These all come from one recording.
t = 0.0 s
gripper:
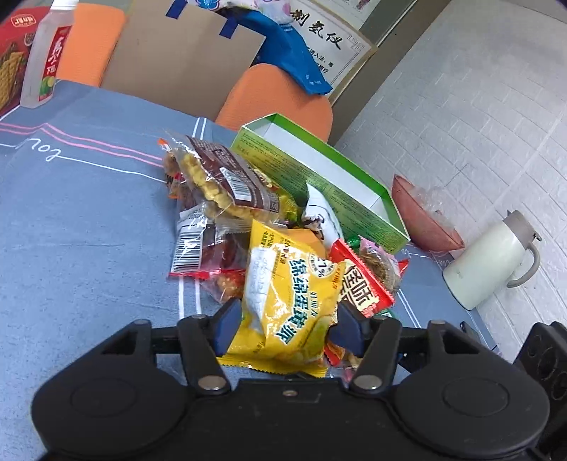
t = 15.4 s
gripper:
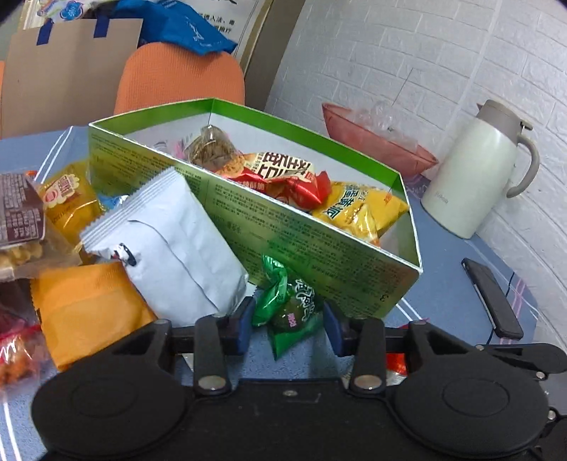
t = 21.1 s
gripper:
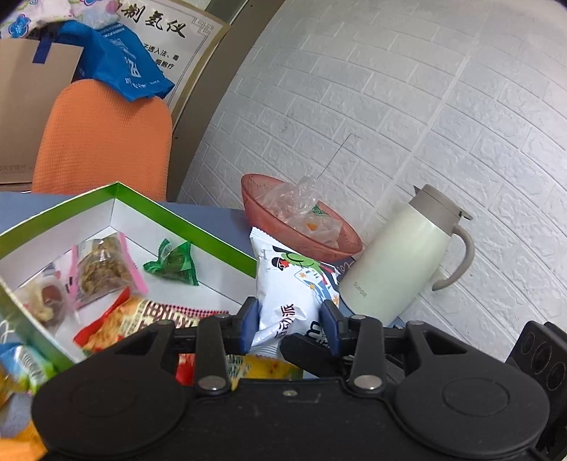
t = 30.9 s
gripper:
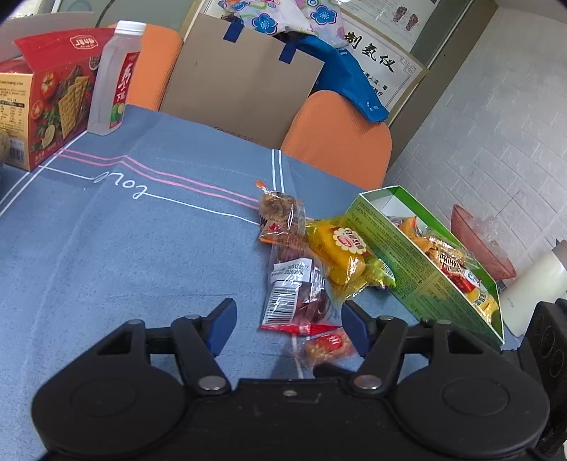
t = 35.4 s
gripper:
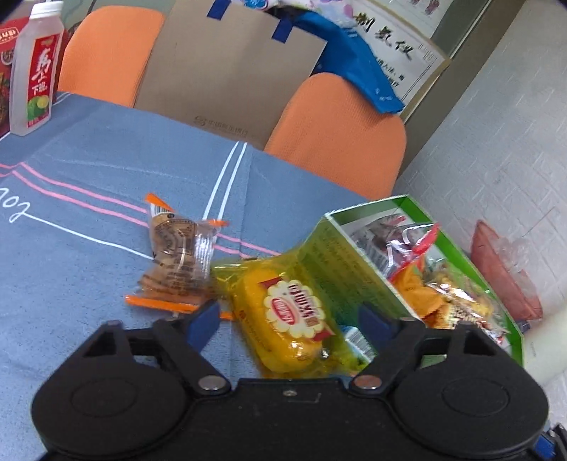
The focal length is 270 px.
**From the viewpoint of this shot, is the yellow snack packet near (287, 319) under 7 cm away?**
Nope

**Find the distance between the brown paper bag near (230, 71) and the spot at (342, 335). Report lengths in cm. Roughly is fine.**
63 cm

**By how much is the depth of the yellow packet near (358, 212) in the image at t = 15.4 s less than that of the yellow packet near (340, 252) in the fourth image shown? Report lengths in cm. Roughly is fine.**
10 cm

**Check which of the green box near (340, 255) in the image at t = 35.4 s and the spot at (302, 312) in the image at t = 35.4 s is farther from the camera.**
The green box near (340, 255) in the image at t = 35.4 s

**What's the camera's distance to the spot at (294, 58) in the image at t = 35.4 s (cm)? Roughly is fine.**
54 cm

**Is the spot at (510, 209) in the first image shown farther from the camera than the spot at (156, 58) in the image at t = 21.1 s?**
Nope

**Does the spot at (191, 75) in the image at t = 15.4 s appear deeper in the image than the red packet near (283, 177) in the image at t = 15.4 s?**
Yep

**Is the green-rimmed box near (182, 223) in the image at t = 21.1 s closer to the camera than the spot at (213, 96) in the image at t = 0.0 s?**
Yep

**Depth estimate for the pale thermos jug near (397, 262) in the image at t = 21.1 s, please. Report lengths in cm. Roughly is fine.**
39 cm

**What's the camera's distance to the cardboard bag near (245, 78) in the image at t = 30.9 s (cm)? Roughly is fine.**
63 cm

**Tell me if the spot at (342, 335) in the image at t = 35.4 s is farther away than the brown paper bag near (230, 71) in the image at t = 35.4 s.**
Nope

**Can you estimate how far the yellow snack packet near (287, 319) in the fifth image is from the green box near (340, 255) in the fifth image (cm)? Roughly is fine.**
6 cm

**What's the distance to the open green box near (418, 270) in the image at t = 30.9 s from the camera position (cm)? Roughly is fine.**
28 cm

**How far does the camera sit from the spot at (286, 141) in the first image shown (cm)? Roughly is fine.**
49 cm

